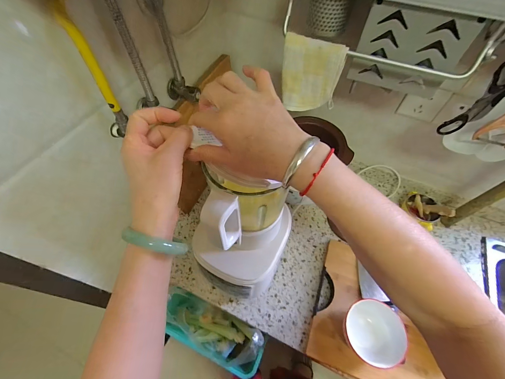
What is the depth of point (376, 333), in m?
0.479
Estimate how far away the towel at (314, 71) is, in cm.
49.3
